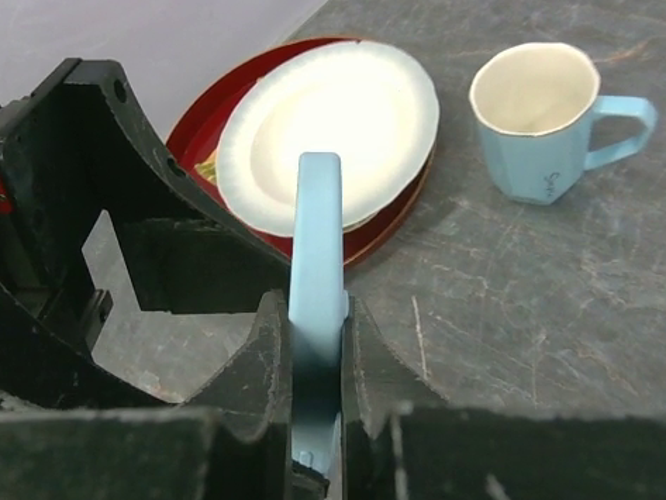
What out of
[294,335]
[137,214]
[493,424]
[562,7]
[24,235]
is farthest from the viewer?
[562,7]

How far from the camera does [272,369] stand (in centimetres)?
9.4

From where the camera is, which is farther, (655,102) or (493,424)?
(655,102)

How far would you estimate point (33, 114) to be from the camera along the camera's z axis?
0.15 meters

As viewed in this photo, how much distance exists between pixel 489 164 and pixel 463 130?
10.0cm

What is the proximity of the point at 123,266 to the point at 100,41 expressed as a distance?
0.25 meters

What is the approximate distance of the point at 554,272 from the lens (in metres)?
0.42

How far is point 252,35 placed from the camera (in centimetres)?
70.3

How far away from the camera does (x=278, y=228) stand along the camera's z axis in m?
0.45

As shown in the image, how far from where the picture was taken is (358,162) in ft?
1.59

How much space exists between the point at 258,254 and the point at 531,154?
0.788 feet

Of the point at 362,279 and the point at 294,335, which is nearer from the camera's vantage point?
the point at 294,335

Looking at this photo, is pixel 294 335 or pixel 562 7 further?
pixel 562 7

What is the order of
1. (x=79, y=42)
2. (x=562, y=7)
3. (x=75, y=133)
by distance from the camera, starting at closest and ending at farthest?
1. (x=75, y=133)
2. (x=562, y=7)
3. (x=79, y=42)

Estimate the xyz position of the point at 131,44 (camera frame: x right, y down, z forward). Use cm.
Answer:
(-22.8, -23.3, 61.1)

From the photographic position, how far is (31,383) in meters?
0.12

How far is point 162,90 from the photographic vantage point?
2.191 ft

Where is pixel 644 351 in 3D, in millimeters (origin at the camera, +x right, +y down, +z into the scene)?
(212, 69, 376)

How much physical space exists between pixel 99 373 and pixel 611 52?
1.701 feet

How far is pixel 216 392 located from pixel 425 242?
1.301ft

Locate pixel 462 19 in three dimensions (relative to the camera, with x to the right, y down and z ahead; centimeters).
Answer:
(13.7, -24.4, 57.4)

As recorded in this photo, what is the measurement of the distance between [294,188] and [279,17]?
337 mm

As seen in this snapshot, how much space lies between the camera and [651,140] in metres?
0.44
